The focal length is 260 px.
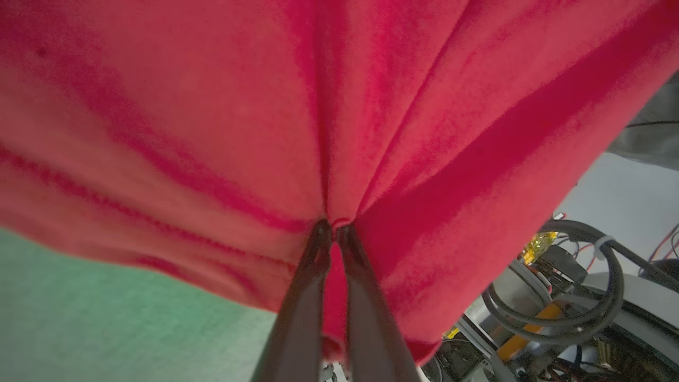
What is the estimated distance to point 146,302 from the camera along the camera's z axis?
0.072 meters

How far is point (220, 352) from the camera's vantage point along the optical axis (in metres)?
0.096

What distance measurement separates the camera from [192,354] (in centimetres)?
9.0

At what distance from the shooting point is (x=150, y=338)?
77mm

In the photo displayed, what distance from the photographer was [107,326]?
0.070m

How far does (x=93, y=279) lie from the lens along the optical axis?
6.2 cm

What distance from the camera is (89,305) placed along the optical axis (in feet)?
0.210

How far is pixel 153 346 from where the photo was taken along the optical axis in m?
0.079
